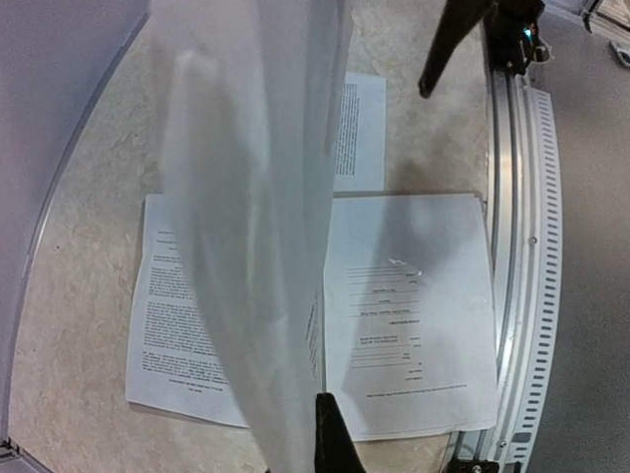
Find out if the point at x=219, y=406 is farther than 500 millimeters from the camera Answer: no
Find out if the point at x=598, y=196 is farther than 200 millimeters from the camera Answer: yes
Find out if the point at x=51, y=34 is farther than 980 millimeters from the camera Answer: no
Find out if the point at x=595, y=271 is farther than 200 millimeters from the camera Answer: yes
